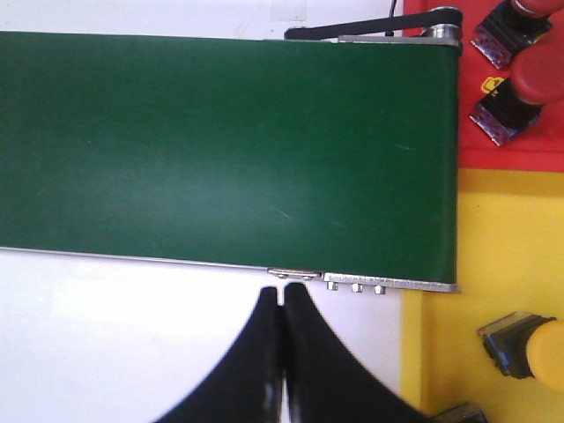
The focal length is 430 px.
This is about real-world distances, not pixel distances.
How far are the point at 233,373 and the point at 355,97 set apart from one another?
23.2 centimetres

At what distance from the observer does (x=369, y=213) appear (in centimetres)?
26.3

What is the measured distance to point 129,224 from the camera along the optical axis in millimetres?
272

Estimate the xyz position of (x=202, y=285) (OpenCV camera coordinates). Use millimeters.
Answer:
(-59, 64, 332)

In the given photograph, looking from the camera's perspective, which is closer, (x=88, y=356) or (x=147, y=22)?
(x=88, y=356)

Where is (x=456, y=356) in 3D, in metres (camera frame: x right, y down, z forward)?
(0.124, 0.108, 0.306)

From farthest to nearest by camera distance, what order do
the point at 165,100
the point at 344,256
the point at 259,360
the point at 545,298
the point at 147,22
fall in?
the point at 147,22
the point at 545,298
the point at 165,100
the point at 344,256
the point at 259,360

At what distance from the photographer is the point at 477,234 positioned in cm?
32.1

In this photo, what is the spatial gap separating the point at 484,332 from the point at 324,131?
17.5cm

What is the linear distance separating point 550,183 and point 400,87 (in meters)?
0.13

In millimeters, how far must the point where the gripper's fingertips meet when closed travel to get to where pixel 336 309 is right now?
214

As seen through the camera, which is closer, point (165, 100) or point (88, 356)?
point (165, 100)

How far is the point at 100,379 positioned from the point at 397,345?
0.22 m

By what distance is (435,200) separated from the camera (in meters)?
0.26

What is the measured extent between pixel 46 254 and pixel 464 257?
1.055ft

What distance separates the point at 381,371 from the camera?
31.1 cm

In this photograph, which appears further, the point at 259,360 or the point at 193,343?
the point at 193,343

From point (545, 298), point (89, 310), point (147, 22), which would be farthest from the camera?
point (147, 22)

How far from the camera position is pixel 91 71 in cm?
29.4

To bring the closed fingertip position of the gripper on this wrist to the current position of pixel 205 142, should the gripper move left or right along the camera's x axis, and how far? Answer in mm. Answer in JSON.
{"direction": "left", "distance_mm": 50}

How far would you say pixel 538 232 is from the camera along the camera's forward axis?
1.044 feet

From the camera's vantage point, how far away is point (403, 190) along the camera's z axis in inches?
10.40

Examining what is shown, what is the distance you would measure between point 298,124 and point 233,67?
2.32 inches

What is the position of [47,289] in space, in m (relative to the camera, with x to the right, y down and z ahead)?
(-0.181, 0.069, 0.341)

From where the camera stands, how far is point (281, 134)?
0.28 m

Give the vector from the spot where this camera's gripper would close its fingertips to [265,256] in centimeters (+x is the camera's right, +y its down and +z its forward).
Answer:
(-1.1, 0.1, 14.6)

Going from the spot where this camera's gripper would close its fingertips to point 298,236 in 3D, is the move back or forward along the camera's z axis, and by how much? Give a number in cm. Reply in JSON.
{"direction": "forward", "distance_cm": 14.7}
